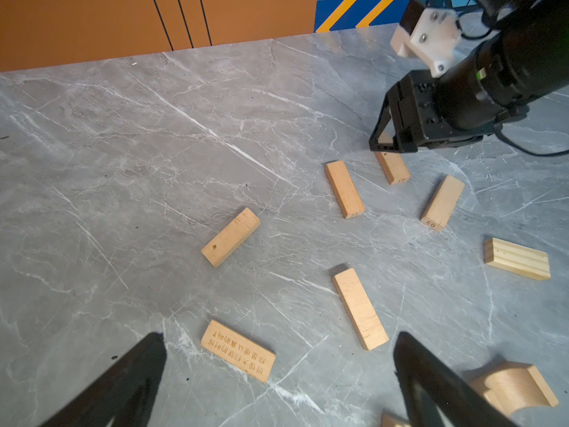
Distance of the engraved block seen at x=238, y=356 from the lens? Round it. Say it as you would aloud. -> Twenty-four centimetres
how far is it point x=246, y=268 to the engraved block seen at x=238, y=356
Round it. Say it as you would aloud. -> Nine centimetres
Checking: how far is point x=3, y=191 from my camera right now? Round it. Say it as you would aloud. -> Thirty-two centimetres
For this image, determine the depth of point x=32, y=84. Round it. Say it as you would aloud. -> Forty-one centimetres
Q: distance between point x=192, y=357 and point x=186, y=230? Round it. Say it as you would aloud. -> Fourteen centimetres
